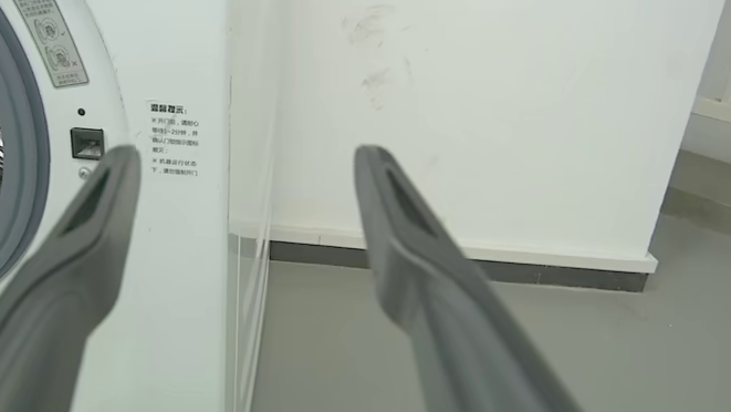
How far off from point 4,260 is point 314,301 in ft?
2.200

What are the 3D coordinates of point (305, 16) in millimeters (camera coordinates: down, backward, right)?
(-315, -886, -95)

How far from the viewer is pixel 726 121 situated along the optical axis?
4.993 feet

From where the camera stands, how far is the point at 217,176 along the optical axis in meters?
0.337

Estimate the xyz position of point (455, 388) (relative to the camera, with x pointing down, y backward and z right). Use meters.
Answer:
(0.023, -0.078, 0.011)

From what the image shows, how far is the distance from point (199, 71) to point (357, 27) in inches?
25.24

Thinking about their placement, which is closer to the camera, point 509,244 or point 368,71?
point 368,71

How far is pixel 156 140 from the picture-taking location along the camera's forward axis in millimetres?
322

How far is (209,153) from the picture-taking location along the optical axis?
329mm

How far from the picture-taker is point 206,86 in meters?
0.308

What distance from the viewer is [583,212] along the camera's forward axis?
1.083 metres

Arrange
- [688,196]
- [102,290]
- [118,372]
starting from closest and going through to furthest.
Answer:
[102,290]
[118,372]
[688,196]

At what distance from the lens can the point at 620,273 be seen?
1146 mm

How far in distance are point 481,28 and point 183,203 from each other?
707mm

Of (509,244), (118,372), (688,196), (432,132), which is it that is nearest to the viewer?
(118,372)

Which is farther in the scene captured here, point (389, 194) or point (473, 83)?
point (473, 83)

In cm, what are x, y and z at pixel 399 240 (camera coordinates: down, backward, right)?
(0.5, -9.5, 0.5)

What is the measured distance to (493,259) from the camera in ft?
3.616

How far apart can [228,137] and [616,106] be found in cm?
83.4

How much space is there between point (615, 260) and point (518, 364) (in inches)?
44.50

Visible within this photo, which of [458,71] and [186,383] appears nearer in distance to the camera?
[186,383]

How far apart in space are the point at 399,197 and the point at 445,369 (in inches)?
1.34

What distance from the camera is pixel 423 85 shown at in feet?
3.130
